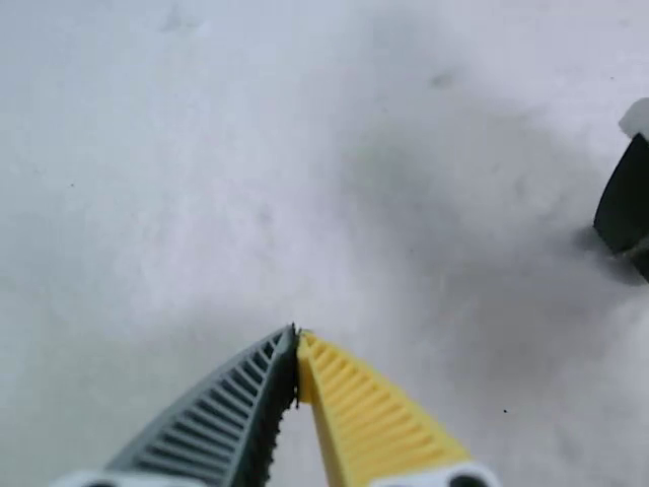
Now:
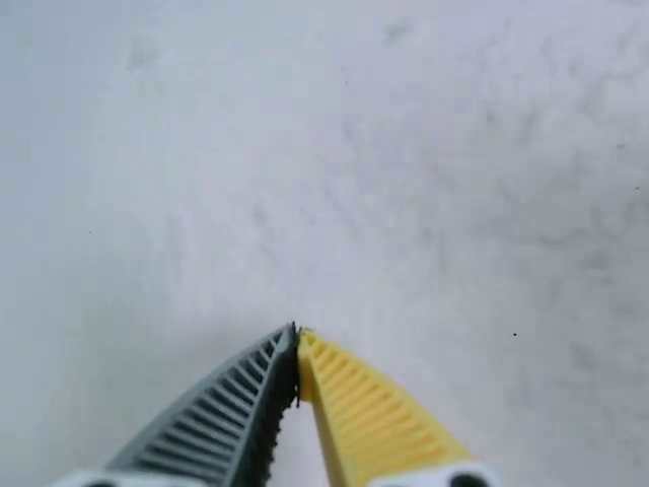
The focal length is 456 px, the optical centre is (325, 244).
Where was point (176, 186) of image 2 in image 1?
[176, 162]
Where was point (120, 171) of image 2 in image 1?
[116, 131]
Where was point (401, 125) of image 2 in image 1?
[427, 163]
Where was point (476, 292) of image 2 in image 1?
[471, 355]
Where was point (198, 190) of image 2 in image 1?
[198, 172]
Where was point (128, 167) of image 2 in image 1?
[126, 129]
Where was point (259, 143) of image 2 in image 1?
[275, 142]
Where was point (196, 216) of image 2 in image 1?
[190, 200]
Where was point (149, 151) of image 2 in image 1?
[154, 118]
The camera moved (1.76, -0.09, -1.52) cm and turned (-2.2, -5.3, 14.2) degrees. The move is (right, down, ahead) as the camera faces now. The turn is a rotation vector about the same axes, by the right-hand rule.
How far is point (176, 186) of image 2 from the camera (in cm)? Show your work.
Same point in image 1: (176, 162)
Lens distortion: small
With the camera's turn undone = (176, 162) rotated by (2.2, 5.3, -14.2) degrees = (203, 180)
Disparity in x = 203 - 176 = 27 px
Pixels from centre = 203 - 325 = -122 px
Depth = (focal length * move right - pixels from centre * move ahead) / disparity = (456 * 1.76 - (-122) * (-1.52)) / 27 = (802.56 - 185.44) / 27 = 617.12 / 27 = 22.9 cm
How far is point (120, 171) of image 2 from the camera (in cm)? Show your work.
Same point in image 1: (116, 131)
Lens distortion: small
With the camera's turn undone = (116, 131) rotated by (2.2, 5.3, -14.2) degrees = (141, 165)
Disparity in x = 141 - 120 = 21 px
Pixels from centre = 141 - 325 = -184 px
Depth = (focal length * move right - pixels from centre * move ahead) / disparity = (456 * 1.76 - (-184) * (-1.52)) / 21 = (802.56 - 279.68) / 21 = 522.88 / 21 = 24.9 cm
